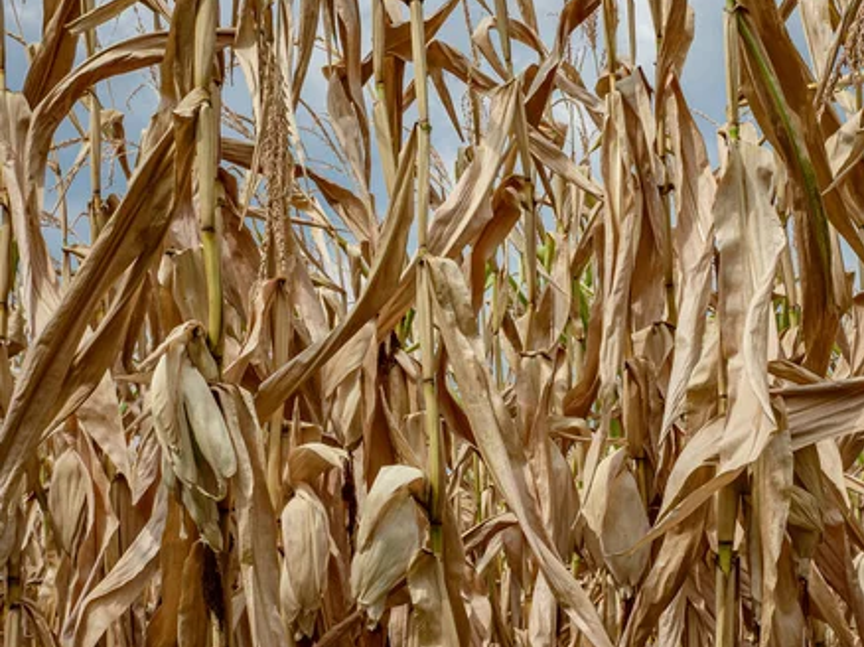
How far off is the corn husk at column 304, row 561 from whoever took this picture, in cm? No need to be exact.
Roughly 261 centimeters

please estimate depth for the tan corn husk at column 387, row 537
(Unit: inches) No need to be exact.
Roughly 93 inches

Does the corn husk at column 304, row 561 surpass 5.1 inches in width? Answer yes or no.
No

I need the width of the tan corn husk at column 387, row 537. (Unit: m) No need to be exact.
Roughly 0.08 meters

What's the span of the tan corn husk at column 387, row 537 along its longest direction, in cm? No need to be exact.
Roughly 19 centimeters

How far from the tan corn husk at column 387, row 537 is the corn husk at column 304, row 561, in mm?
Roughly 287 millimeters

